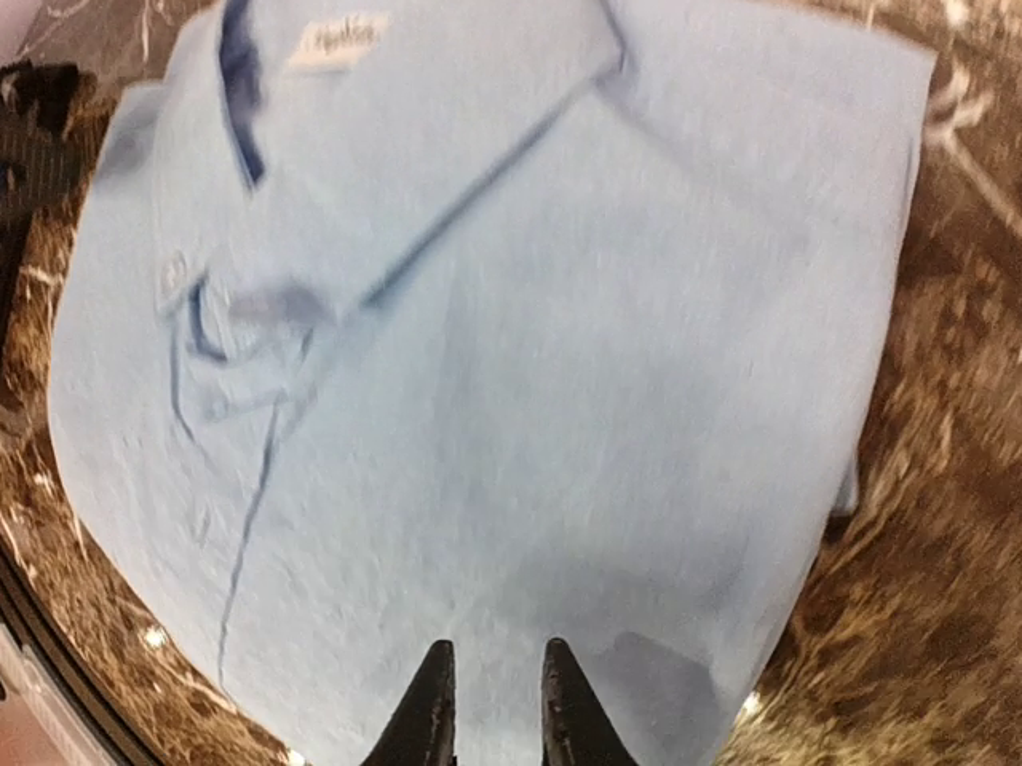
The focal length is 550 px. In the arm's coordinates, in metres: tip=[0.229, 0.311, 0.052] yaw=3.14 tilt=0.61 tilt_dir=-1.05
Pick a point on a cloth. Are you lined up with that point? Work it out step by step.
Cloth: at (499, 374)
Going straight down, the gripper lands at: (498, 661)
Gap right in the image ≈ -0.009 m
Gap up in the image ≈ 0.057 m
Image right, in the arm's axes = (cos(yaw), sin(yaw)) = (cos(3.14), sin(3.14)) = (-1.000, 0.002)
Image up, in the arm's axes = (-sin(yaw), cos(yaw)) = (-0.002, -1.000)
Move = gap right × image right + gap up × image up = -0.009 × (-1.000, 0.002) + 0.057 × (-0.002, -1.000) = (0.009, -0.057) m
New position = tip + move = (0.229, 0.311) + (0.009, -0.057) = (0.238, 0.254) m
Length of the move = √(0.009² + (-0.057)²) = 0.058 m
Lined up (within 0.02 m)? 0.058 ≥ 0.02, so no
